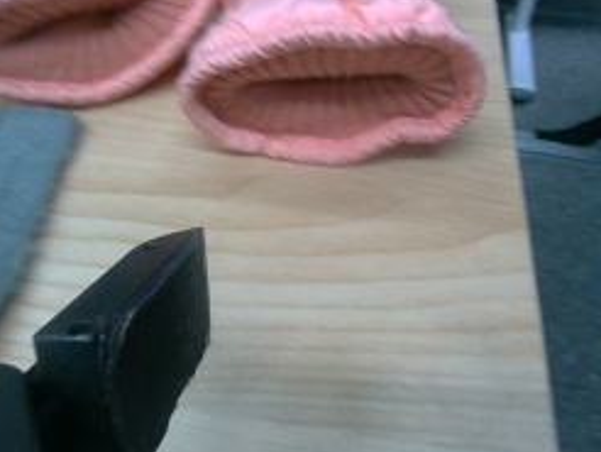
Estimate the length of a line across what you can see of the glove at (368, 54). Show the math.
Physical size ~ 8.9 cm
Edge pixels: (191, 54), (477, 54)
Size in the image = 477 - 191 = 286 px
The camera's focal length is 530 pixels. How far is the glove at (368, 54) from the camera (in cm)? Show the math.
Depth = focal length * physical size / size in the image = 530 * 8.9 / 286 = 16.5 cm
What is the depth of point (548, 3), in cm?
181.5
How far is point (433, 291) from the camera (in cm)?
15.3
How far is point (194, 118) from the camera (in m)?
0.177
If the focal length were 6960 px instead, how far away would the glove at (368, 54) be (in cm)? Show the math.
Depth = focal length * physical size / size in the image = 6960 * 8.9 / 286 = 216.6 cm
